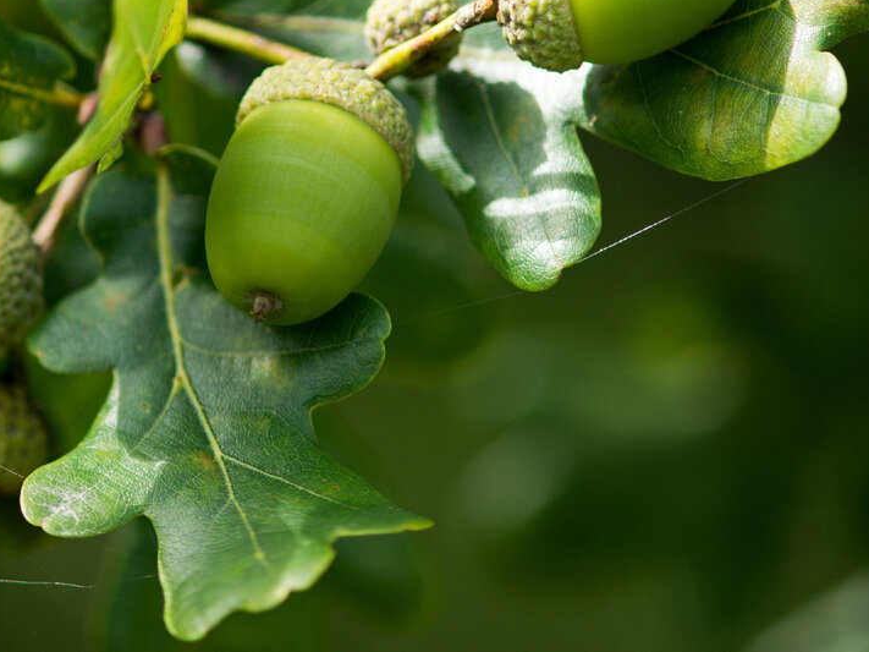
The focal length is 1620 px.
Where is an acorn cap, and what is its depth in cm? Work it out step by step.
Pixel: (335, 94)
Endpoints: (260, 72), (411, 126)
Span in pixels = √((411 - 260)² + (126 - 72)²) = 160 px
Actual span ≈ 1.6 cm
Depth = focal length × actual span / span in pixels = 1620 × 1.6 / 160 = 16.2 cm
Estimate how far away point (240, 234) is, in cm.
15.1
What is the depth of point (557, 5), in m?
0.15
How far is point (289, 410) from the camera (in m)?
0.16
